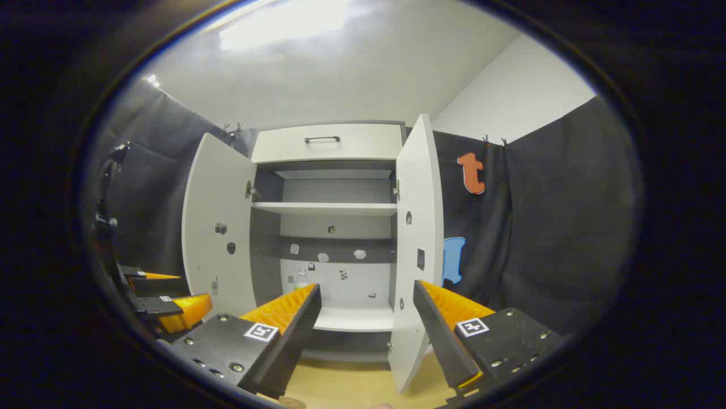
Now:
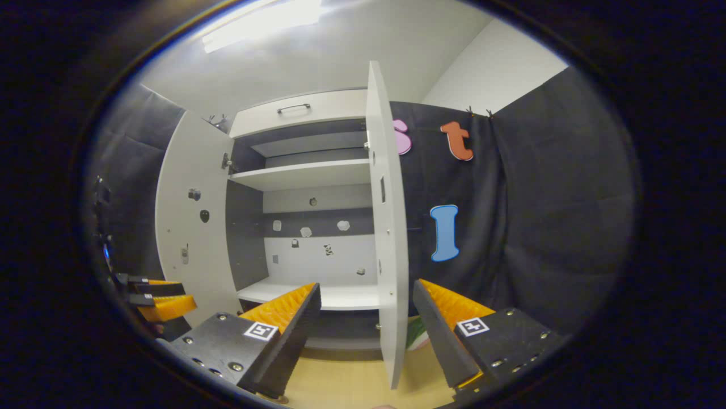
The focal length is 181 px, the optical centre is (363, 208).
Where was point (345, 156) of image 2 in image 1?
[367, 191]
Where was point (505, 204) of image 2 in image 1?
[509, 235]
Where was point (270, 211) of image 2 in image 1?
[287, 234]
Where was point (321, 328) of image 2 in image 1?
[336, 344]
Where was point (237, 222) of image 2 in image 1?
[259, 248]
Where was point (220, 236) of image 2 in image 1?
[245, 265]
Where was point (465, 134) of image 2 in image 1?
[480, 166]
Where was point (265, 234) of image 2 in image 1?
[281, 255]
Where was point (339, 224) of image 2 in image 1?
[356, 252]
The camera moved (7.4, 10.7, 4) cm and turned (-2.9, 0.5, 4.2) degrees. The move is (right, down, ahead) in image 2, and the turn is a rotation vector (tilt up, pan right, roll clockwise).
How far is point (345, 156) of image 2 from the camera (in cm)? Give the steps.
Match in image 1: (367, 191)
Lens distortion: too large to triangulate
Depth ≈ 75.3 cm
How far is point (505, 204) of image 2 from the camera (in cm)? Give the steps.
Match in image 1: (509, 235)
Lens distortion: too large to triangulate
Depth ≈ 84.0 cm
